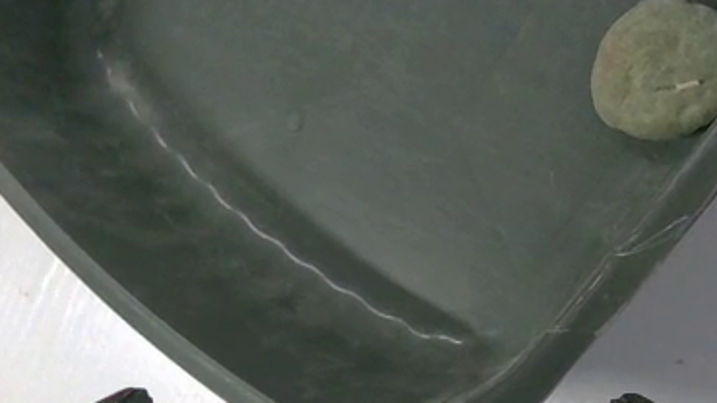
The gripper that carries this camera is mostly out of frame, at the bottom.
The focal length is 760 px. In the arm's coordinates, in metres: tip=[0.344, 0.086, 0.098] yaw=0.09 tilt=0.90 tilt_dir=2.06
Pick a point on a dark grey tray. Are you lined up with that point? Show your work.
Dark grey tray: pixel (260, 88)
Going straight down, the gripper lands at: (521, 353)
Offset right in the image ≈ -0.094 m
Offset up in the image ≈ 0.086 m
Image right, in the arm's axes = (cos(yaw), sin(yaw)) = (cos(0.09), sin(0.09)) = (0.996, 0.090)
Image up, in the arm's axes = (-sin(yaw), cos(yaw)) = (-0.090, 0.996)
Move = offset right × image right + offset up × image up = -0.094 × (0.996, 0.090) + 0.086 × (-0.090, 0.996) = (-0.101, 0.077) m
New position = tip + move = (0.344, 0.086) + (-0.101, 0.077) = (0.243, 0.163) m
Length of the move = √((-0.101)² + 0.077²) = 0.127 m
Lined up (within 0.02 m)? 0.127 ≥ 0.02, so no
